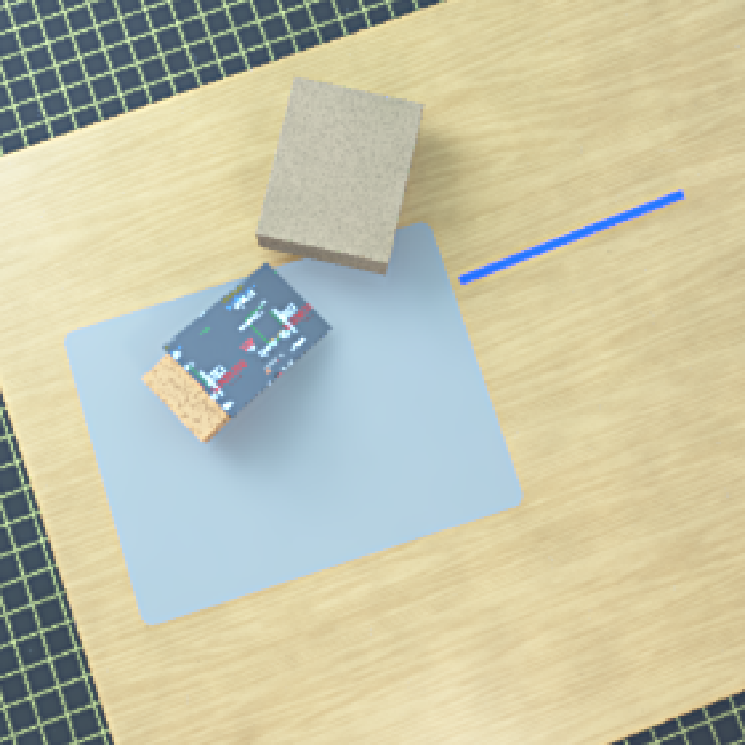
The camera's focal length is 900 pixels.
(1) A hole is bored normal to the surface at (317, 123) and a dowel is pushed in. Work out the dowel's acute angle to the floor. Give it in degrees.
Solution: 90°
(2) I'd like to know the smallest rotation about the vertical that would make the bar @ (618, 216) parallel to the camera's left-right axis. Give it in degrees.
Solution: 22°
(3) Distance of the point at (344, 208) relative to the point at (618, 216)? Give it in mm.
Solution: 279 mm
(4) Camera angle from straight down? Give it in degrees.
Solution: 7°
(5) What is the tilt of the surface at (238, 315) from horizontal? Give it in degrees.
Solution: 20°
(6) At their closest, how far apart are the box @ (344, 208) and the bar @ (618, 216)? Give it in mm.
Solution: 70 mm
